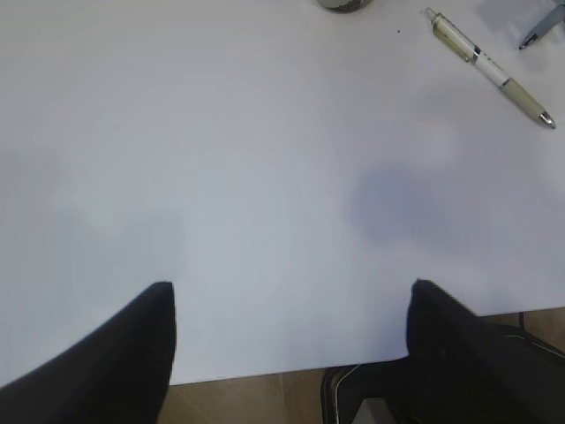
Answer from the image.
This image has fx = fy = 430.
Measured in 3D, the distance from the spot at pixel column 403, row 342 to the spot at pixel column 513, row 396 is 11 inches.
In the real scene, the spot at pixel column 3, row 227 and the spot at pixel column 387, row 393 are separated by 30 inches, point to point.
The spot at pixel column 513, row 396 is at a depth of 3 inches.
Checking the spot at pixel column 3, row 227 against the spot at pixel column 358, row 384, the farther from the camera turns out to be the spot at pixel column 358, row 384.
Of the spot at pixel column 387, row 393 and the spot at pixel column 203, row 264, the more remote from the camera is the spot at pixel column 387, row 393.
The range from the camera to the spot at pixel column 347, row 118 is 15 inches.
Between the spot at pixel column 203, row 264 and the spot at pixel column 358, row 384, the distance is 26 inches.
